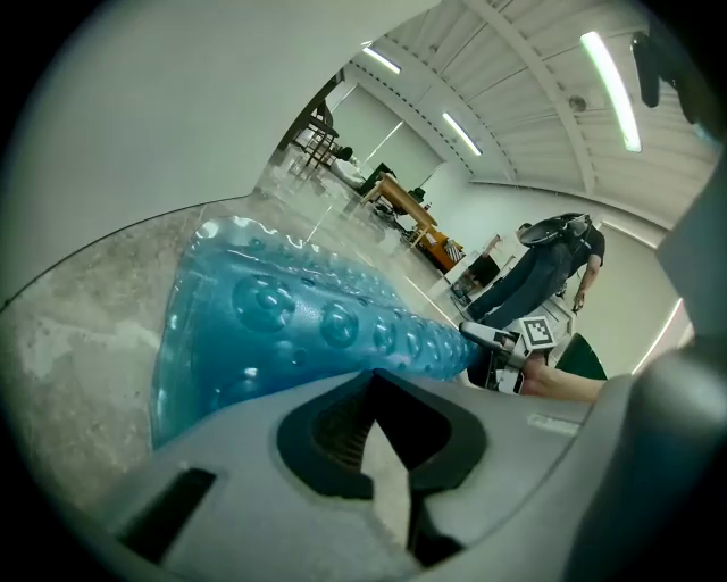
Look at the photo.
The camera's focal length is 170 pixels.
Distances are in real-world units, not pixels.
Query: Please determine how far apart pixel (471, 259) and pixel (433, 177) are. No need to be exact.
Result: Around 3.18 m
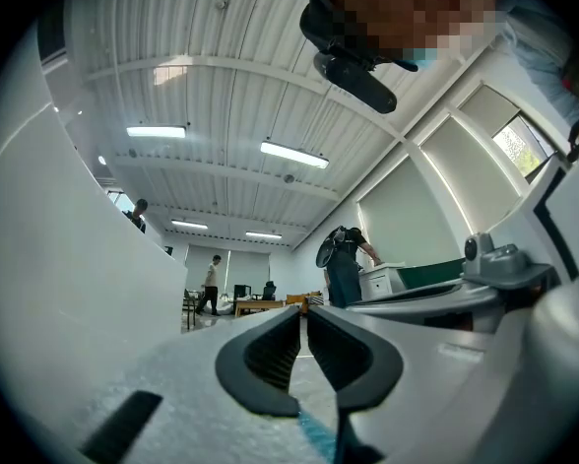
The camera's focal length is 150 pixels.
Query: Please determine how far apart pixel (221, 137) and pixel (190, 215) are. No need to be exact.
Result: Around 2.86 m
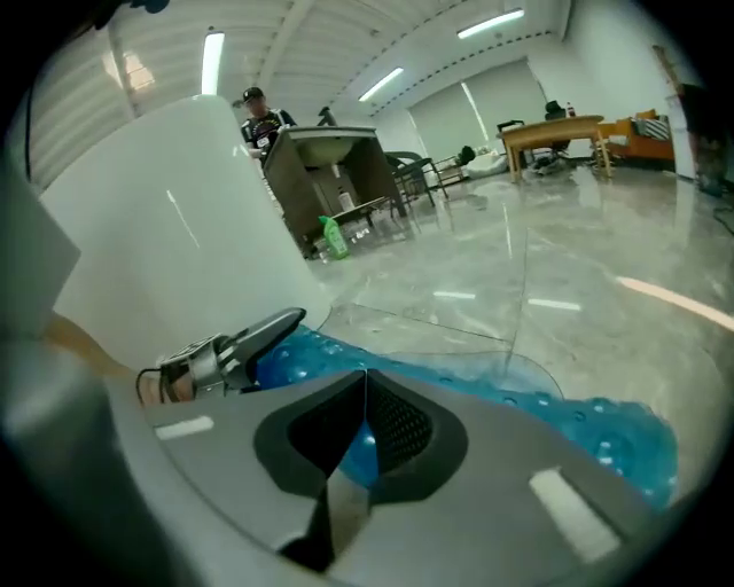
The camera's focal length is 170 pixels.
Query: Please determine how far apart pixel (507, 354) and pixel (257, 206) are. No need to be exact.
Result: Around 0.44 m
